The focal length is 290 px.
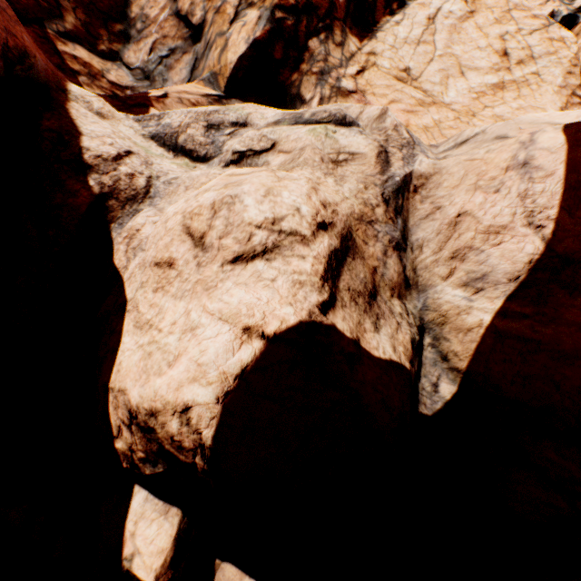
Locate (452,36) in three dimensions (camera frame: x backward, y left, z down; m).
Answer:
(-13.37, -7.46, -11.68)

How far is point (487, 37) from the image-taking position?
13.3 meters

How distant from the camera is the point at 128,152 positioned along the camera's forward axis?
5180 mm

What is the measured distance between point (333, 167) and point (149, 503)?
173 inches

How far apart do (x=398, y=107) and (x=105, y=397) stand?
1351cm

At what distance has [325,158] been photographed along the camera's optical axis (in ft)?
13.0

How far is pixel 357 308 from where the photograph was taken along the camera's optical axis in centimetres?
279

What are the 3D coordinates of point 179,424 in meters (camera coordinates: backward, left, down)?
(-2.26, 0.86, 1.04)

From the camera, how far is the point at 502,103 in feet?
39.3

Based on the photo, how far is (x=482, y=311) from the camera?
3.02 metres

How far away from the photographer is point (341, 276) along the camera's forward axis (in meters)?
2.79

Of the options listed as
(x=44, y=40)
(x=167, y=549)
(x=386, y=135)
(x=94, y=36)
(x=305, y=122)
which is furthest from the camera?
(x=94, y=36)

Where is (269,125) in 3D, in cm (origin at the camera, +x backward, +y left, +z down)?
(-510, 37, -289)

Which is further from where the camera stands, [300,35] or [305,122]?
[300,35]

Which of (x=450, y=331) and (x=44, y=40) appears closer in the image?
(x=450, y=331)

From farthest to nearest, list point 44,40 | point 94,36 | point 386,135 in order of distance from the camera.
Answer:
point 94,36
point 44,40
point 386,135

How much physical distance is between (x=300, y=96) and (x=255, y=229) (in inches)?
488

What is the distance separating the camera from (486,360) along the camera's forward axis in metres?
2.91

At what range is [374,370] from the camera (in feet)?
7.91

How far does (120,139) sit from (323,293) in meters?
5.36

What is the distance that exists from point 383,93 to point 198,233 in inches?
496

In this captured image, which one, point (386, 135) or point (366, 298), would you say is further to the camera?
point (386, 135)

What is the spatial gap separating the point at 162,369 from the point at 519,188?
384 centimetres
